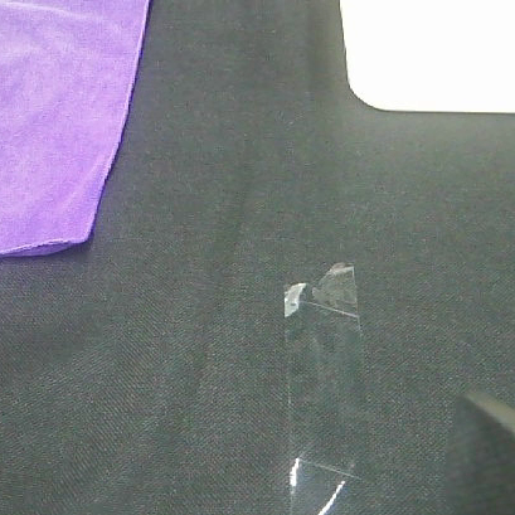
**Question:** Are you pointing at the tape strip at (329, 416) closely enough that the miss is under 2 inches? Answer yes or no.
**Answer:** no

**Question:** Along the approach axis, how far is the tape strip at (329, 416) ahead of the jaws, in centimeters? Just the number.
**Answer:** 18.7

